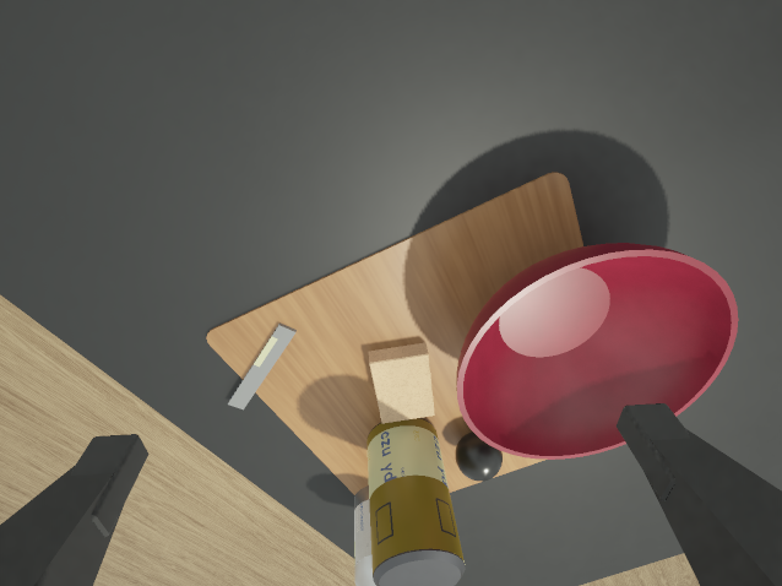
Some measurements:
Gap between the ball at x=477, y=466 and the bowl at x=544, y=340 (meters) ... 0.054 meters
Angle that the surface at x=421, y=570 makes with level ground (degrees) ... 0°
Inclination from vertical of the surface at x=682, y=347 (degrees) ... 29°
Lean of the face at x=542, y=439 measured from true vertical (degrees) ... 20°
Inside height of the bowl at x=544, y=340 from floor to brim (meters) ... 0.063 meters
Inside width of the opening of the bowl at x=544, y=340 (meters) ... 0.171 meters
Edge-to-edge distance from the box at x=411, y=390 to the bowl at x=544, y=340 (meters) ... 0.034 meters
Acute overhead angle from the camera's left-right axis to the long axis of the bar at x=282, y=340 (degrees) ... 56°
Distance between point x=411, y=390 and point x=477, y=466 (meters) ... 0.096 meters
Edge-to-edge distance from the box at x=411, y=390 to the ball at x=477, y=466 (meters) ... 0.045 meters
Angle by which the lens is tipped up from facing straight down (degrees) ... 34°
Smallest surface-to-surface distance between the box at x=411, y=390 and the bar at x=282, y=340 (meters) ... 0.059 meters
